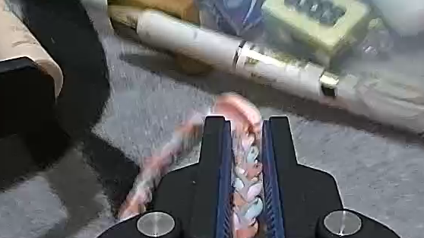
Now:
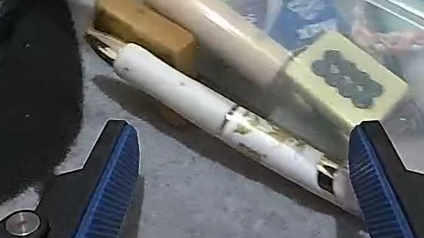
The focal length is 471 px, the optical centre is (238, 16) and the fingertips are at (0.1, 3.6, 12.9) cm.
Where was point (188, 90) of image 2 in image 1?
[201, 38]
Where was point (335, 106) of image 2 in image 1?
[307, 29]
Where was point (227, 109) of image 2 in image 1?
[236, 47]
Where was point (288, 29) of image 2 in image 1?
out of view
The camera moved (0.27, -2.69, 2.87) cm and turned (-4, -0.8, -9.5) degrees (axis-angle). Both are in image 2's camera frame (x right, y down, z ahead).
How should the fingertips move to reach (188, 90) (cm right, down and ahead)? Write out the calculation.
Same point in image 1: (201, 38)
Lens distortion: small
Corrected for the turn = (201, 38) rotated by (4, 0.8, 9.5) degrees = (207, -1)
Parallax in y = -1 - 90 = -91 px
Pixels from centre = -1 - 16 = -17 px
Depth = (focal length × move down - pixels from centre × move ahead) / parallax = (471 × (-2.69) - (-17) × 2.87) / (-91) = (-1266.99 - (-48.79)) / (-91) = -1218.2 / (-91) = 13.4 cm
Right of the camera = (x - centre x) × depth / focal length = (188 - 238) × 13.4 / 471 = -1.4 cm
Down from the camera = (y - centre y) × depth / focal length = (90 - 16) × 13.4 / 471 = 2.1 cm
From the fingertips = (right, down, depth) - fingertips = (-1.4, 2.1, 13.4) - (0.1, 3.6, 12.9) = (-1.5, -1.5, 0.5) cm
Is that point where the fingertips would close? maybe
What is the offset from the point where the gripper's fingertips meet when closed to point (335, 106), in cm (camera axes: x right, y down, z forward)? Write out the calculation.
Same point in image 1: (307, 29)
Lens distortion: small
Corrected for the turn = (307, 29) rotated by (4, 0.8, 9.5) degrees = (313, 8)
Parallax in y = 8 - 106 = -98 px
Pixels from centre = 8 - 16 = -8 px
Depth = (focal length × move down - pixels from centre × move ahead) / parallax = (471 × (-2.69) - (-8) × 2.87) / (-98) = (-1266.99 - (-22.96)) / (-98) = -1244.03 / (-98) = 12.7 cm
Right of the camera = (x - centre x) × depth / focal length = (335 - 238) × 12.7 / 471 = 2.6 cm
Down from the camera = (y - centre y) × depth / focal length = (106 - 16) × 12.7 / 471 = 2.4 cm
From the fingertips = (right, down, depth) - fingertips = (2.6, 2.4, 12.7) - (0.1, 3.6, 12.9) = (2.5, -1.2, -0.2) cm
Is that point where the fingertips would close? maybe
